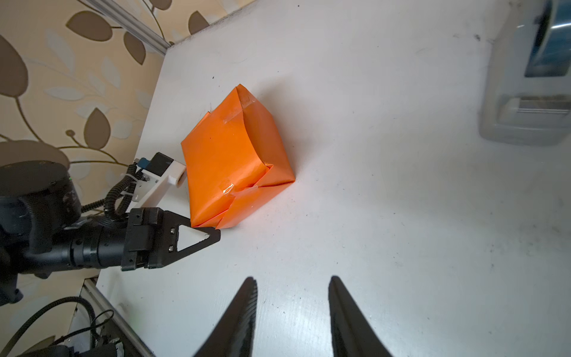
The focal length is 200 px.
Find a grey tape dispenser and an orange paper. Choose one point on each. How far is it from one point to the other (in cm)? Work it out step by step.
Grey tape dispenser: at (525, 92), depth ≈ 16.0 cm
Orange paper: at (230, 166), depth ≈ 24.3 cm
Offset across the image ≈ 26.9 cm
Depth offset = 24.3 - 16.0 = 8.3 cm
Total distance = √(offset across the image² + depth offset²) = √(26.9² + 8.3²) = 28.2 cm
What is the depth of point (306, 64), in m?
0.330
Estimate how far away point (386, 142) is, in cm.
23.6
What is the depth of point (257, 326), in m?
0.269
